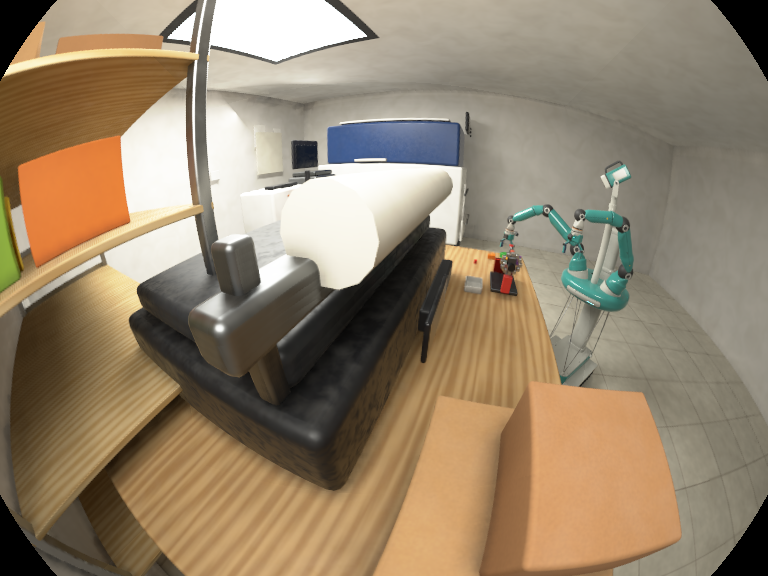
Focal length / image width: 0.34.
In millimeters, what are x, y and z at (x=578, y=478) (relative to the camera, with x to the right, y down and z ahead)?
(201, 197, 167)

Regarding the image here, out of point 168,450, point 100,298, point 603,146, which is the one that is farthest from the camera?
point 603,146

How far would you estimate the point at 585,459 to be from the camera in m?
0.18

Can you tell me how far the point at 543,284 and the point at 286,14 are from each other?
438.6cm

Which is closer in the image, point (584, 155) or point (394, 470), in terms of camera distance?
point (394, 470)

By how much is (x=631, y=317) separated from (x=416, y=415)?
3.66 metres

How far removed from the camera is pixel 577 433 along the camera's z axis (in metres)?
0.22

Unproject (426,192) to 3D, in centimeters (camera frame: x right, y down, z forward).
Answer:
(11.2, -25.2, 65.7)

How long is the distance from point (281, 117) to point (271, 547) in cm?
616.2

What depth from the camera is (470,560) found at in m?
0.19

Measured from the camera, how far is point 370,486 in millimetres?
509

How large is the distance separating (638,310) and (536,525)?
4324mm

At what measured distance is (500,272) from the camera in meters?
1.52

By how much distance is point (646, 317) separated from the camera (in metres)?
2.38

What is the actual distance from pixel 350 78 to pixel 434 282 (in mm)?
4406

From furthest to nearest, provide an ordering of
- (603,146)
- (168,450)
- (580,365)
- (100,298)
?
(603,146), (580,365), (100,298), (168,450)

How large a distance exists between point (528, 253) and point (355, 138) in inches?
146.39

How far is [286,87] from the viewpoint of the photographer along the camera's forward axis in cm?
353.7

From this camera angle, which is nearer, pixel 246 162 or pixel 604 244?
pixel 604 244

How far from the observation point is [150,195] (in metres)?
2.44

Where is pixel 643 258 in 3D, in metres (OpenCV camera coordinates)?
(5.681, -0.646, 3.723)

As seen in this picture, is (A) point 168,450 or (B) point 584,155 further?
(B) point 584,155

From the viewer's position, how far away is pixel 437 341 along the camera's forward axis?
1.02 meters
